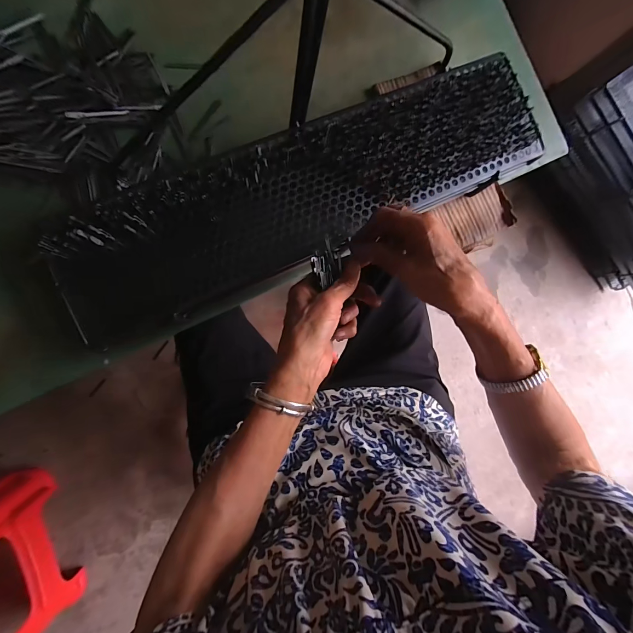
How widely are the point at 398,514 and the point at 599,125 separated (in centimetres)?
125.9

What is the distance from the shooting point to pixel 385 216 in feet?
1.029

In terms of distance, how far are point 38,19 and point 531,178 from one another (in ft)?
4.640

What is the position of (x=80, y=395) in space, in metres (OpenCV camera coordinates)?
(-0.651, 0.218, 0.893)

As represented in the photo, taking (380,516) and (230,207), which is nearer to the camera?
(380,516)

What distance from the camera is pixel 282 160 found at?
1.170 feet

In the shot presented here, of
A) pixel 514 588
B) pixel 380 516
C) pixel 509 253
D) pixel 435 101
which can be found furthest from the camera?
pixel 509 253

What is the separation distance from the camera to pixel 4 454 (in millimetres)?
870

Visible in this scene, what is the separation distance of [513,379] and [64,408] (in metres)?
1.085

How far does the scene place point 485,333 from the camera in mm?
293

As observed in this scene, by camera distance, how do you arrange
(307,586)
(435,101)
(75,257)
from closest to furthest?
(307,586) → (75,257) → (435,101)

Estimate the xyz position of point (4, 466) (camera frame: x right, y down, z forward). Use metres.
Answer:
(-0.845, 0.406, 0.879)

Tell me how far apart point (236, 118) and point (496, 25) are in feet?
1.484

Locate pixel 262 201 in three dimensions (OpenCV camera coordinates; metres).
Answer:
(-0.060, -0.128, 0.361)

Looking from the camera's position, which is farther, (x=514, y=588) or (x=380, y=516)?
(x=380, y=516)

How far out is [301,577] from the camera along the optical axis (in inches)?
9.13

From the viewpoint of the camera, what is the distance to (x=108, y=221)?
1.061 ft

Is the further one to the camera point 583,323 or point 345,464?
point 583,323

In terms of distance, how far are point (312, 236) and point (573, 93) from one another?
141.1 centimetres

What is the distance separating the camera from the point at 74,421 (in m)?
0.917

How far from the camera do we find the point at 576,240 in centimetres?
123.9

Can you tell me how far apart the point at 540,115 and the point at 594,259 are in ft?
3.283

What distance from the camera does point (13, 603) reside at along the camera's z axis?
0.933 meters
